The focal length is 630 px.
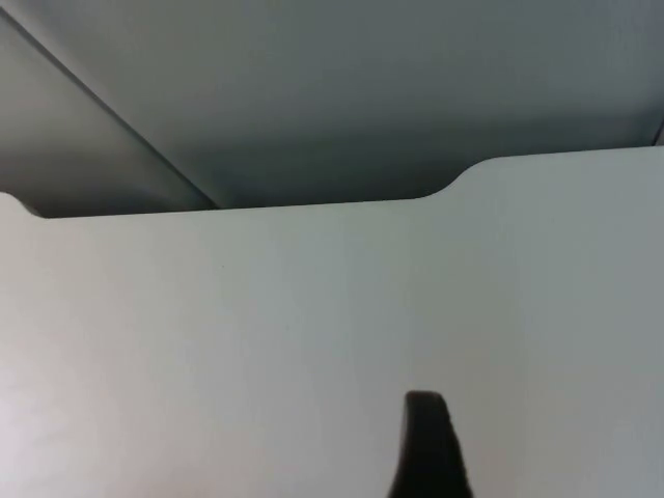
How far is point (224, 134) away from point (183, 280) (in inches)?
4.99

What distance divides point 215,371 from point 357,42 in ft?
0.861

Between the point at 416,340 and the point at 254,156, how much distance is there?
22.4cm

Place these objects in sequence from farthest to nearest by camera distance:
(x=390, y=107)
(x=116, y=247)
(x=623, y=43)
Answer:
(x=116, y=247)
(x=390, y=107)
(x=623, y=43)

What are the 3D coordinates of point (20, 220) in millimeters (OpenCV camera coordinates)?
(-285, -43, 586)

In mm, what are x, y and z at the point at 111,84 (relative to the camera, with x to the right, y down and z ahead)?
(-162, -135, 470)

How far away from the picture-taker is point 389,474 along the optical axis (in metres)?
0.432

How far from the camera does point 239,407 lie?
475 mm

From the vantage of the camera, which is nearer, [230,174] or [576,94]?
[576,94]

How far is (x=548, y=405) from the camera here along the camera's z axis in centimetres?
42.0

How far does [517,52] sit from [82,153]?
38.4 centimetres

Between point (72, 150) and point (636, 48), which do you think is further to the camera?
point (72, 150)

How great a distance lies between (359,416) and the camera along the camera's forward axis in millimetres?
449

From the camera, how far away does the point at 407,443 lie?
9.7 centimetres

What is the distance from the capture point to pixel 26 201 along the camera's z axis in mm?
663

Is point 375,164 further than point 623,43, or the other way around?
point 375,164

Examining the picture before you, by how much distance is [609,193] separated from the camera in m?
0.454

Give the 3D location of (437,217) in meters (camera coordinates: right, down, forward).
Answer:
(0.081, -0.038, 0.482)

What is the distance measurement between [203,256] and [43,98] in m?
0.174

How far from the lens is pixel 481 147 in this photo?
0.520 m

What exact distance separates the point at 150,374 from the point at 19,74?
0.245m

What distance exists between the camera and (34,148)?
576mm

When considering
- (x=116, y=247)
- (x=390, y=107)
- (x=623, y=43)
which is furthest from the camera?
(x=116, y=247)
